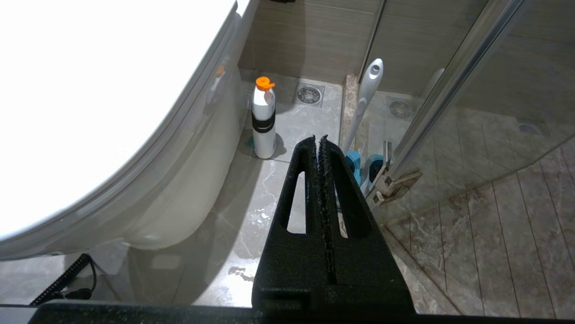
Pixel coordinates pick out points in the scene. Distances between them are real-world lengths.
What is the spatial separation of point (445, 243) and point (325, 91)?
606mm

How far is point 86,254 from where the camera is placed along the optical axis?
69.7cm

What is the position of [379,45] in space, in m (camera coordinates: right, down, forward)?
(0.277, -0.346, 0.843)

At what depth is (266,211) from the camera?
77.4 cm

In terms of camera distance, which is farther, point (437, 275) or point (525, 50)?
point (437, 275)

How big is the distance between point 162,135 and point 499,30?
15.05 inches

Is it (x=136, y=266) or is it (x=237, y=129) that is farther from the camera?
(x=237, y=129)

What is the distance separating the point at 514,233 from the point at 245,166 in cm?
75.0

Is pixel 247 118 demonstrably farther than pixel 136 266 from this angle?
Yes

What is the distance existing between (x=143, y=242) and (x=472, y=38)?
69.3 centimetres

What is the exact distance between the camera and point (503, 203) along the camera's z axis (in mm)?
803

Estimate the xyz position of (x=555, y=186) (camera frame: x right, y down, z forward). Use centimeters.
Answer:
(81.3, 6.6, 85.2)

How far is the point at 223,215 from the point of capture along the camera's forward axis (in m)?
0.765

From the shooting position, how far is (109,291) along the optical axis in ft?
2.190

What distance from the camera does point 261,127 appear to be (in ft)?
2.395

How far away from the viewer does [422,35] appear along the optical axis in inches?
32.05

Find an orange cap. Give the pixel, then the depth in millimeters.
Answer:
(263, 83), 644 millimeters

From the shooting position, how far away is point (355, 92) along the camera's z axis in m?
0.961
